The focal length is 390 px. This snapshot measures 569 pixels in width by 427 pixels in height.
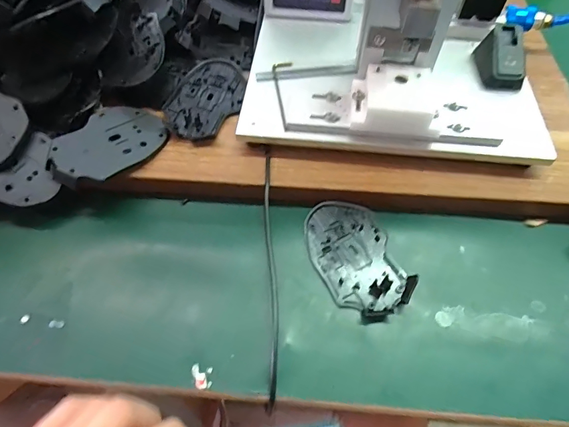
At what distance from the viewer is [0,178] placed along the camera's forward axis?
365mm

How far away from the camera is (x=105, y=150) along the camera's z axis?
37.9cm

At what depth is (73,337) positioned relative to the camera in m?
0.329

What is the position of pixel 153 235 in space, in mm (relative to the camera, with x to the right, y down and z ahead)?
(-124, 21, 375)

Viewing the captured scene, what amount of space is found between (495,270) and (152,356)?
0.311 metres

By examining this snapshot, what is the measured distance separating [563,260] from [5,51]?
1.924 feet

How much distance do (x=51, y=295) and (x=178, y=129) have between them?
0.642 feet

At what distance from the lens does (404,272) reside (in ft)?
1.163

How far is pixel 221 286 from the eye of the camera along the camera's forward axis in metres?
0.346

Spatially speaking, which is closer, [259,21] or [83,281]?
[83,281]

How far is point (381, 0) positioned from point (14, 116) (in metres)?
0.363

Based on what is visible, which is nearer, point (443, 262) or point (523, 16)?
point (443, 262)

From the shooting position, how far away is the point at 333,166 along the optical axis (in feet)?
1.304

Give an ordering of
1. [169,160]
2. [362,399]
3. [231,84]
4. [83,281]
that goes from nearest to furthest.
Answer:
[362,399] → [83,281] → [169,160] → [231,84]

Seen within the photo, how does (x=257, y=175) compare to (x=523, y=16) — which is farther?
(x=523, y=16)

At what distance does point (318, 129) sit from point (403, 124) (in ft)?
0.260

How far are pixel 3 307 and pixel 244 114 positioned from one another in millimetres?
277

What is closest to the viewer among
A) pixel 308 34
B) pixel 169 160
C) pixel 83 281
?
pixel 83 281

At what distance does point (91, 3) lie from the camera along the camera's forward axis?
0.408m

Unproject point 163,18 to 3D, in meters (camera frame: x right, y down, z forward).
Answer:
(-0.138, -0.222, 0.449)

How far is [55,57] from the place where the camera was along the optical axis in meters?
0.402

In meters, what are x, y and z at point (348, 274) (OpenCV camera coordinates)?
(0.057, 0.054, 0.353)

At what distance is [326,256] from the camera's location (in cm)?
36.1
